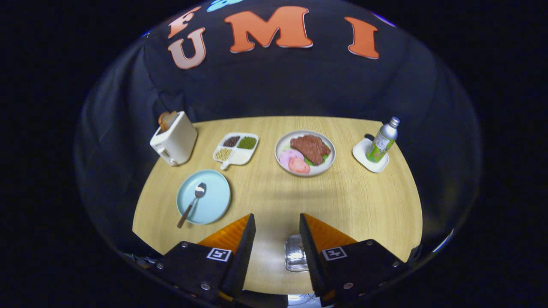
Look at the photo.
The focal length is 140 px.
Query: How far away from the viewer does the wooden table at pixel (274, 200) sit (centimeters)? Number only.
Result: 37.7
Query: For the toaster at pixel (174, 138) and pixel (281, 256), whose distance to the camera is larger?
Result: toaster at pixel (174, 138)
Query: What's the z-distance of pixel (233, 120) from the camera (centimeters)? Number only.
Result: 69.2
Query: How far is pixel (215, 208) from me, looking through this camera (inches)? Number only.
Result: 14.2
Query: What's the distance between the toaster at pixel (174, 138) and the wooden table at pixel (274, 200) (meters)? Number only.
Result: 0.440
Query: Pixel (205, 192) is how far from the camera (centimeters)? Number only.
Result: 40.2
